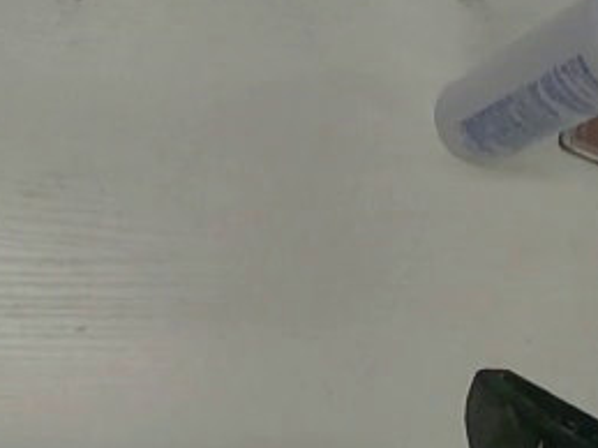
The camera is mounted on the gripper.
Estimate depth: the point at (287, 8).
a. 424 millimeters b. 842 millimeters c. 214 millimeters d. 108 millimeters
a. 424 millimeters
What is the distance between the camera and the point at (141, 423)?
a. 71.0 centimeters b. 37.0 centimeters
b. 37.0 centimeters
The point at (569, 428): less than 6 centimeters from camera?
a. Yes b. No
b. No
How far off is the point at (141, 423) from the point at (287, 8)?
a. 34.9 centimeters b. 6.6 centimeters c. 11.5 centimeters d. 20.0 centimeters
d. 20.0 centimeters
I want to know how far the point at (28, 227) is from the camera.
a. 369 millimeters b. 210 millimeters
a. 369 millimeters
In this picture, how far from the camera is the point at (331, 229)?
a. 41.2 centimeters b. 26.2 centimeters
a. 41.2 centimeters
